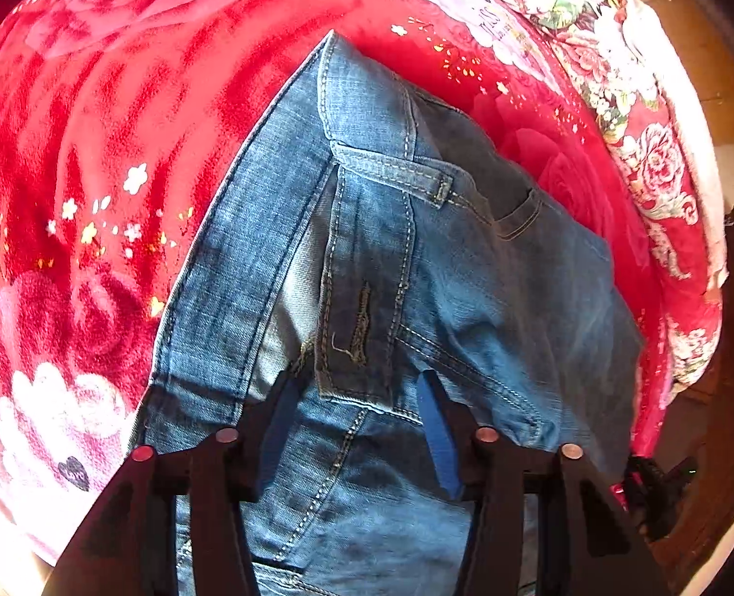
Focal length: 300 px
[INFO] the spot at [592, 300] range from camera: 18.7 cm
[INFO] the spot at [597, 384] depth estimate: 20.6 cm
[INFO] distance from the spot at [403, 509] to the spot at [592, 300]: 20.0 cm
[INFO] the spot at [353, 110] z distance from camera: 9.9 cm
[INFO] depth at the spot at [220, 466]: 6.0 cm
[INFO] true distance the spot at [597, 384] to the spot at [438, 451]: 22.7 cm
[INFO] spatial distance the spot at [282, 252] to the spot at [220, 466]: 8.0 cm
